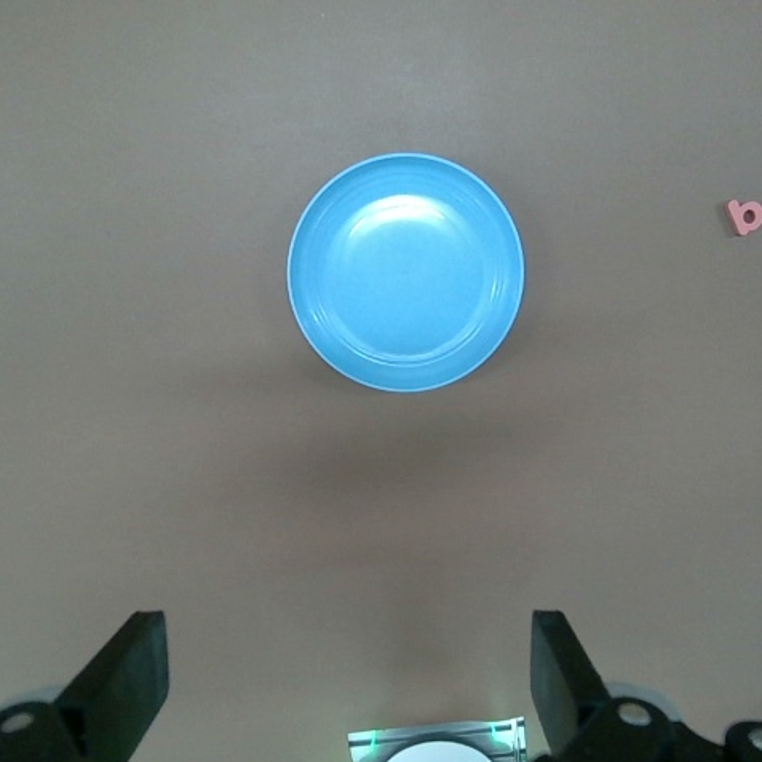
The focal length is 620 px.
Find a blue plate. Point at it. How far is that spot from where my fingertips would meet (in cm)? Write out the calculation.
Where the fingertips would meet: at (351, 624), depth ≈ 16.4 cm
Blue plate: at (404, 251), depth ≈ 52.9 cm
Ahead = object depth - fingertip depth = 52.9 - 16.4 = 36.5 cm
Right of the fingertips ≈ 2.3 cm
Down from the fingertips ≈ -18.1 cm
Total distance = √(ahead² + right² + down²) = √(36.5² + 2.3² + (-18.1)²) = 40.8 cm
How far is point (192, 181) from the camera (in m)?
0.515
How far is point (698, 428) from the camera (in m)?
0.580
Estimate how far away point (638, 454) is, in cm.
58.6
